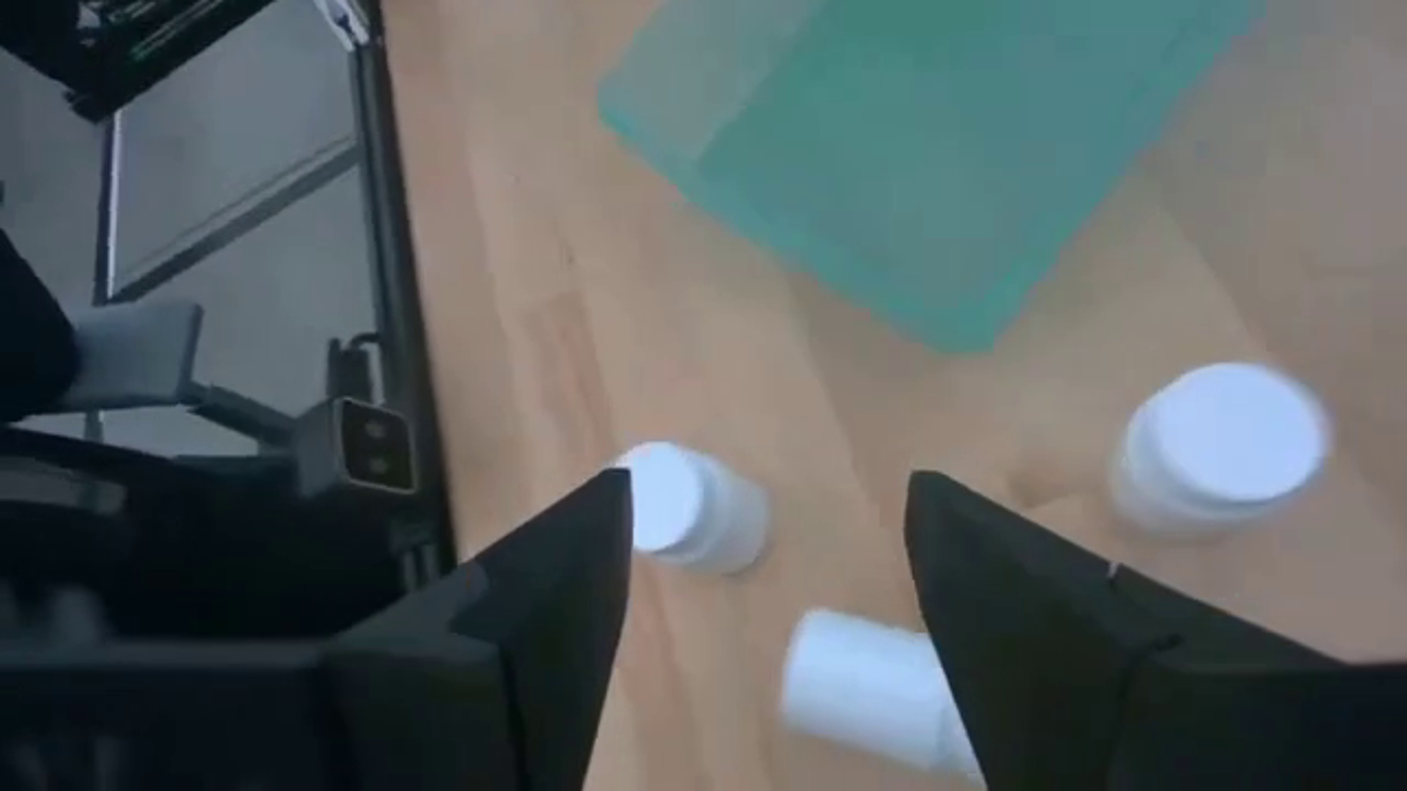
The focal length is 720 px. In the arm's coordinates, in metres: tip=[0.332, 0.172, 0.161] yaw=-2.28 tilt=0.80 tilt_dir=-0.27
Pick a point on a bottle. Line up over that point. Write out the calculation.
Bottle: pixel (865, 691)
Where the gripper would land: (921, 597)
Gap right in the image ≈ -0.014 m
Gap up in the image ≈ -0.029 m
Image right, in the arm's axes = (cos(yaw), sin(yaw)) = (cos(-2.28), sin(-2.28)) = (-0.651, -0.759)
Image up, in the arm's axes = (-sin(yaw), cos(yaw)) = (0.759, -0.651)
Move = gap right × image right + gap up × image up = -0.014 × (-0.651, -0.759) + (-0.029) × (0.759, -0.651) = (-0.013, 0.030) m
Target = tip + move = (0.332, 0.172) + (-0.013, 0.030) = (0.319, 0.202) m
Distance to move = √((-0.013)² + 0.030²) = 0.033 m
Lined up already (within 0.02 m)? 0.033 ≥ 0.02, so no
